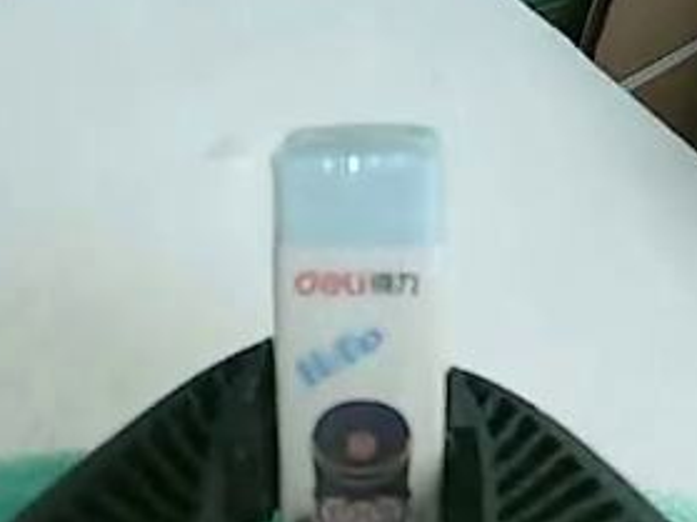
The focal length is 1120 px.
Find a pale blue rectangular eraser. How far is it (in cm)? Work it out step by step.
Location: (363, 211)
Edge pixels: (276, 419), (440, 419)
Size in pixels = 440 - 276 = 164 px
Physical size ≈ 1.7 cm
Distance from the camera = focal length · physical size / size in pixels = 1120 · 1.7 / 164 = 11.6 cm
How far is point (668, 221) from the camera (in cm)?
48.6
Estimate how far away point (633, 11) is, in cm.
115.6
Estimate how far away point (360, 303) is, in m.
0.112
